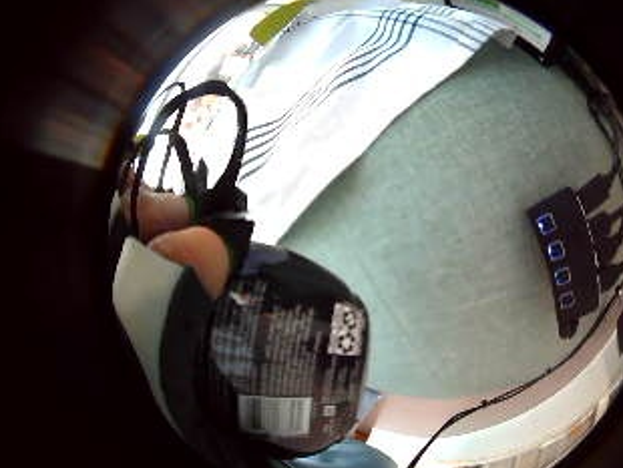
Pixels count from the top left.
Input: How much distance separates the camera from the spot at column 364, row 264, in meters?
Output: 0.142 m
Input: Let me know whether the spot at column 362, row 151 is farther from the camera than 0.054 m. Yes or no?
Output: yes
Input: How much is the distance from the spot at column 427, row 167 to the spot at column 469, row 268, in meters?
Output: 0.082 m
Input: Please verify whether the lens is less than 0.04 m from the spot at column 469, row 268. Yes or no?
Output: no
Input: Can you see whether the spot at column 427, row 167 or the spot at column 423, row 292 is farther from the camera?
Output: the spot at column 423, row 292
